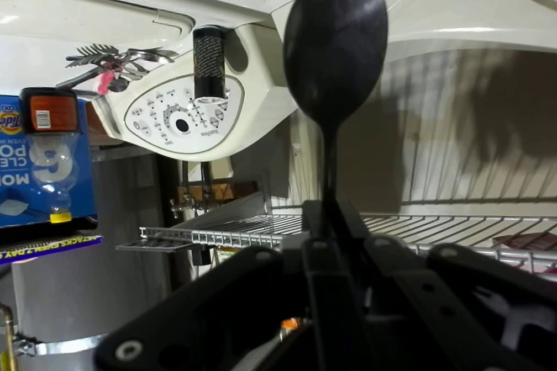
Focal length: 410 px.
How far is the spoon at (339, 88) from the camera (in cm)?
15.6
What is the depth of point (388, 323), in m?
0.094
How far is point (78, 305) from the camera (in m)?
1.177
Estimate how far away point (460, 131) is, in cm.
68.8
